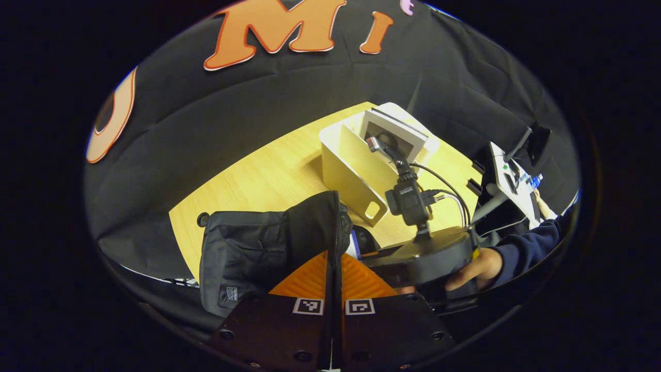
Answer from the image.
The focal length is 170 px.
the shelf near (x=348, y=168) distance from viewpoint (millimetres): 344
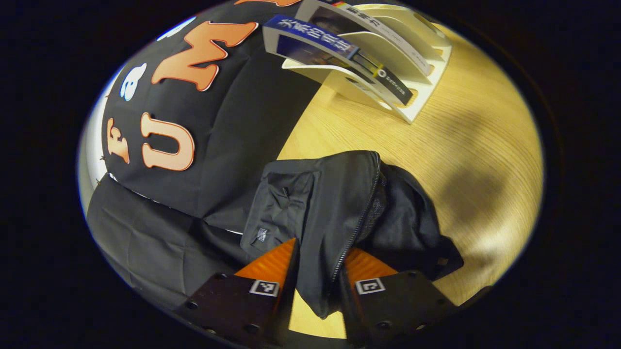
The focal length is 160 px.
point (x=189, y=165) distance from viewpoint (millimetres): 583
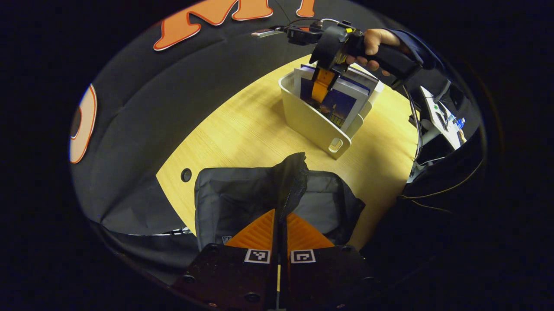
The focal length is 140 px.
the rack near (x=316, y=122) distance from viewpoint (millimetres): 320
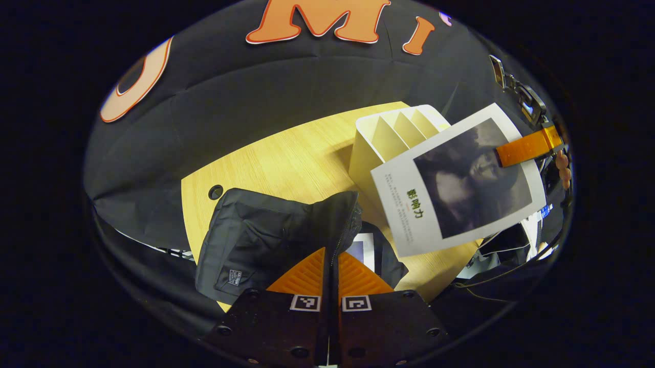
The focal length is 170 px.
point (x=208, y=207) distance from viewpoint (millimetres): 407
